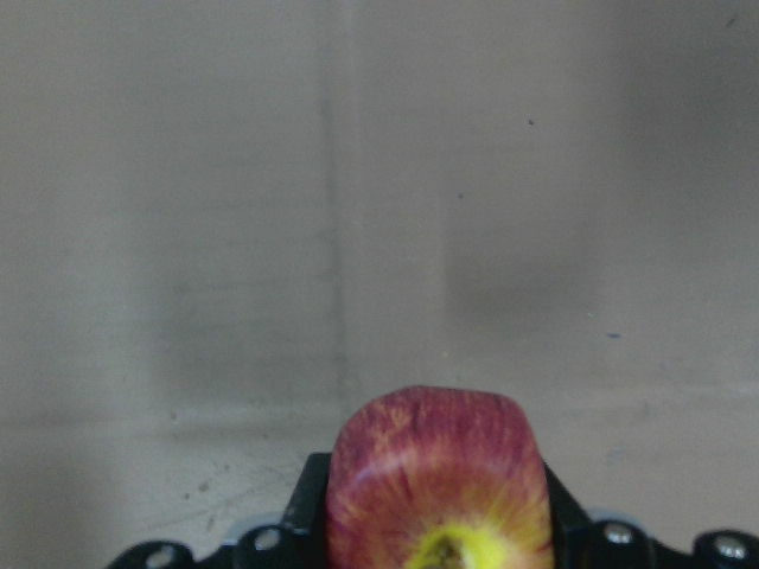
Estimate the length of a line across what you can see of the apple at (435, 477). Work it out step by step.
Physical span ≈ 5.2 cm
Edge pixels: (329, 477), (544, 477)
Span in pixels = 544 - 329 = 215 px
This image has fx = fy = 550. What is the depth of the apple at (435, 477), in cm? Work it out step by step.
Depth = focal length × physical span / span in pixels = 550 × 5.2 / 215 = 13.3 cm
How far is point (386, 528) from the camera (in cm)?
12.6
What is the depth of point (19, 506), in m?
0.286
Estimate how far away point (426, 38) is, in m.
0.261
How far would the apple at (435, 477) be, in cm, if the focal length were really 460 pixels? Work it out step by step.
Depth = focal length × physical span / span in pixels = 460 × 5.2 / 215 = 11.1 cm
